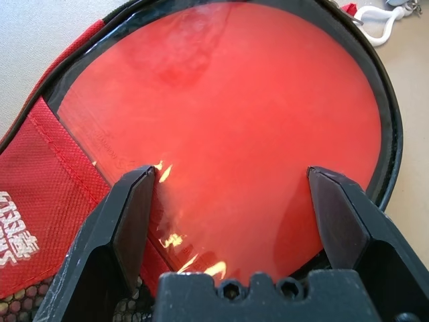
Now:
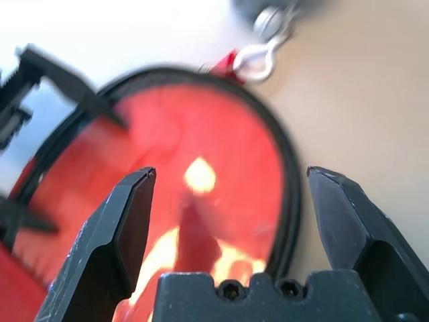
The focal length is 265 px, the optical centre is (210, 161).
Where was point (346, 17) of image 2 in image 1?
out of view
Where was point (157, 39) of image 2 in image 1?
out of view
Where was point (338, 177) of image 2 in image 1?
on the gripper
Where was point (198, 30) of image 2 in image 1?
out of view
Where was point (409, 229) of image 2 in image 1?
out of view
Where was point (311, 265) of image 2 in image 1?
hidden
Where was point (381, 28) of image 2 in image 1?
out of view
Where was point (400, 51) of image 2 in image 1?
out of view
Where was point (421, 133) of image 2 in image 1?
out of view
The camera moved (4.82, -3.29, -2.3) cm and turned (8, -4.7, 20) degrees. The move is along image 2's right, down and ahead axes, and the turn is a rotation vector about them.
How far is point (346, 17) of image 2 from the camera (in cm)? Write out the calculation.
Same point in image 1: out of view, so can't triangulate
Depth ≈ 18.7 cm
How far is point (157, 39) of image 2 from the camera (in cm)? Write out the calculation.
Same point in image 1: out of view, so can't triangulate
Depth ≈ 22.4 cm
